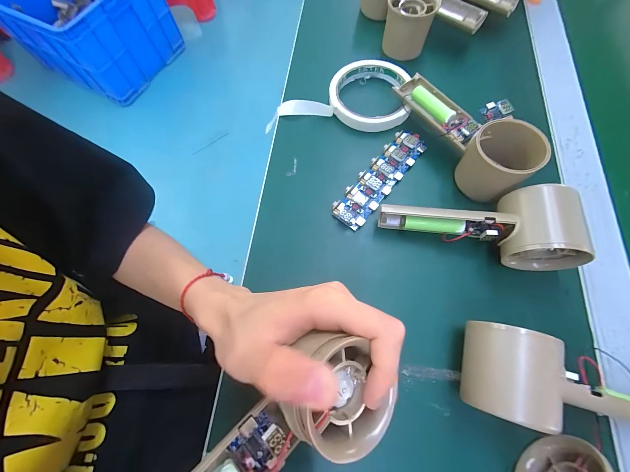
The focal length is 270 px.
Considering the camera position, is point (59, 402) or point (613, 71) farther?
point (613, 71)

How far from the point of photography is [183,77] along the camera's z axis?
1362mm

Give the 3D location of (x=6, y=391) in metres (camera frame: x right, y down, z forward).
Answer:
(-0.218, 0.110, 0.193)

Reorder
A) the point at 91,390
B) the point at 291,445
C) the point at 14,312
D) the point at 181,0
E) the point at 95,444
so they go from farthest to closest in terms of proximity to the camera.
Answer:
the point at 181,0, the point at 95,444, the point at 91,390, the point at 14,312, the point at 291,445

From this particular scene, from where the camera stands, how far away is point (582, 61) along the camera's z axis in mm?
1132

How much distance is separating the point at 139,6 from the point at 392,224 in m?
1.350

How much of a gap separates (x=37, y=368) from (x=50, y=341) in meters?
0.020

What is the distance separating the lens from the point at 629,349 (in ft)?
0.720

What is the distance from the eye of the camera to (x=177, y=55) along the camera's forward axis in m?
1.226

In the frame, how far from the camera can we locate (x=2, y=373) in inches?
7.29

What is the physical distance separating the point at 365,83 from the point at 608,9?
1393 millimetres

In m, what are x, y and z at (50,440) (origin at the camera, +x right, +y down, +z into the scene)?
(-0.198, 0.153, 0.204)

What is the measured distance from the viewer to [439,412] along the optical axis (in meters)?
0.214

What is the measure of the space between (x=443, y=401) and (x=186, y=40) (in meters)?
1.741

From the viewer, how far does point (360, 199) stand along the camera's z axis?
27.1 cm

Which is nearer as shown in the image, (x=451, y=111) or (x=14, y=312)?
(x=14, y=312)

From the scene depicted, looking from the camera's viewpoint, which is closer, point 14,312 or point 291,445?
point 291,445

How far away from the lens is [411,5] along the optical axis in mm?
310

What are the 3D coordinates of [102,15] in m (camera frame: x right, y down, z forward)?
(-0.739, -0.767, 0.949)

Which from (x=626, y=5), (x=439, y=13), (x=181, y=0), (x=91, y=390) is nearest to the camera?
(x=91, y=390)

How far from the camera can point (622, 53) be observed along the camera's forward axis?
3.387ft

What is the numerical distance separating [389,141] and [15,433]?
1.280 feet

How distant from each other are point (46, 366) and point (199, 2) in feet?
5.322
